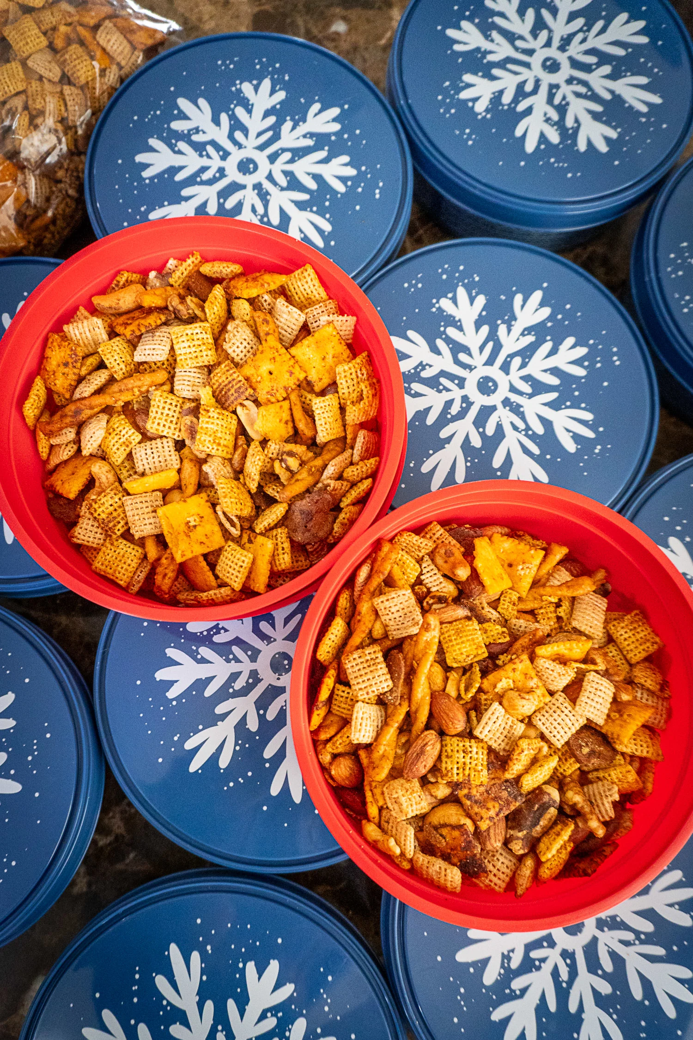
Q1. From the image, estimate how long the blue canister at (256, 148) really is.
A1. Roughly 0.170 m at its longest.

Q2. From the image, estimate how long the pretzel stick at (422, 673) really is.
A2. Roughly 0.049 m at its longest.

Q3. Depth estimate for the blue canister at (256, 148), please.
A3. About 0.426 m.

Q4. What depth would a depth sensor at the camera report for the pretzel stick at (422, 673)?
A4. It's about 0.297 m away.

